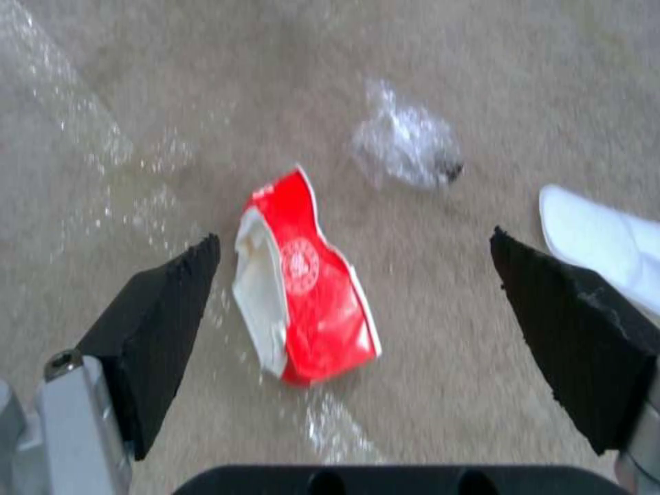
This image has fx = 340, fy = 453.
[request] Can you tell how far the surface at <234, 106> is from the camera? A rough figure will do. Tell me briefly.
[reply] 38 centimeters from the camera.
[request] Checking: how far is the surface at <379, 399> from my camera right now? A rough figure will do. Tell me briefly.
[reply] Approximately 31 centimeters.
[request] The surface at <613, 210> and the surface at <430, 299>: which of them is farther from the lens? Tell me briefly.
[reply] Probably the surface at <613, 210>.
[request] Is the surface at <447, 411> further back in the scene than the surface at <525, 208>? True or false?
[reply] False.
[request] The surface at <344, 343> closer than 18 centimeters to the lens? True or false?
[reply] False.
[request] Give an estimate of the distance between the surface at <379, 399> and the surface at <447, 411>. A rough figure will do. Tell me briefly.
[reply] Straight line: 7 centimeters.
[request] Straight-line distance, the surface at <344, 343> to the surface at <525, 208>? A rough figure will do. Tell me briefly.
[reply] Approximately 29 centimeters.
